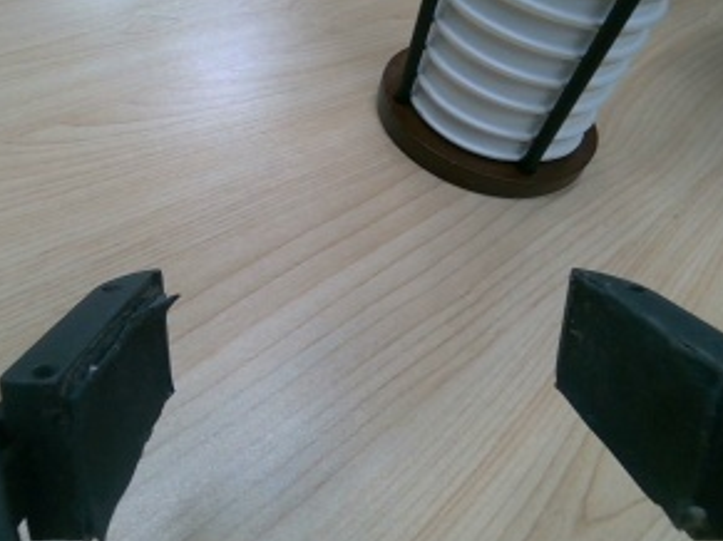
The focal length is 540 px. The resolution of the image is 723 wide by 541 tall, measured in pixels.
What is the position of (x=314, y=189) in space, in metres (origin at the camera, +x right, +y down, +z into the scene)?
(-0.020, -0.033, 0.221)

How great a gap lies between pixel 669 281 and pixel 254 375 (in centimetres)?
17.6

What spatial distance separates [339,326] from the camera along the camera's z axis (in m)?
0.185

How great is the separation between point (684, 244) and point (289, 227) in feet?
0.575

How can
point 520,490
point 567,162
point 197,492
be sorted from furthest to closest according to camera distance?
point 567,162
point 520,490
point 197,492

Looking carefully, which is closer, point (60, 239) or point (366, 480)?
point (366, 480)

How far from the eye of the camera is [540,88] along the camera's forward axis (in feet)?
0.697

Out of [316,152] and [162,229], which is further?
[316,152]

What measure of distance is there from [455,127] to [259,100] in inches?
3.56

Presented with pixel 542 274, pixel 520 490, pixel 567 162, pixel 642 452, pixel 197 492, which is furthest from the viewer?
pixel 567 162

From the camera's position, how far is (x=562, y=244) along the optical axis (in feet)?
0.767

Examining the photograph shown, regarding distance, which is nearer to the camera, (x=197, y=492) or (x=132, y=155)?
(x=197, y=492)

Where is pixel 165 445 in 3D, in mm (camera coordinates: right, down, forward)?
(-56, 50, 149)

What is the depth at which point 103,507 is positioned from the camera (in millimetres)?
69

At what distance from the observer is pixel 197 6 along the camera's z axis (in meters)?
0.284

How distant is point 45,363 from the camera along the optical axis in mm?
64

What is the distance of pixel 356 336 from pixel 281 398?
34 millimetres

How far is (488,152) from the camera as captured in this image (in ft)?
0.777

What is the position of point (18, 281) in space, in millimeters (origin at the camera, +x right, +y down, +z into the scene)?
(-113, 4, 167)

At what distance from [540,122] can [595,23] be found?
0.042m

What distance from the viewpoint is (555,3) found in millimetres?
189

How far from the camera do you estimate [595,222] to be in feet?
0.811

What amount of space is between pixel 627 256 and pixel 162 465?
0.200 metres
